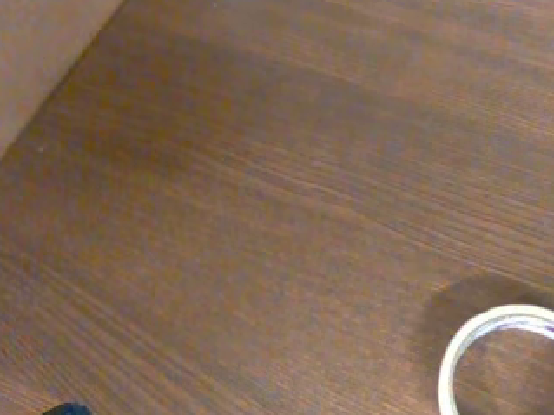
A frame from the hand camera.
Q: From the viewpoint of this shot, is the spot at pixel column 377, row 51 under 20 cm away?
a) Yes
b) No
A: b
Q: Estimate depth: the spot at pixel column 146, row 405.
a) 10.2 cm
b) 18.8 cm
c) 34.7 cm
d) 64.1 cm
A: c
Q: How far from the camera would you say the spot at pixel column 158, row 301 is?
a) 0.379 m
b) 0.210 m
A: a
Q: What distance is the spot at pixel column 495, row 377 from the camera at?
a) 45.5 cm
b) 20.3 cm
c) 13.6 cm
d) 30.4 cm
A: d
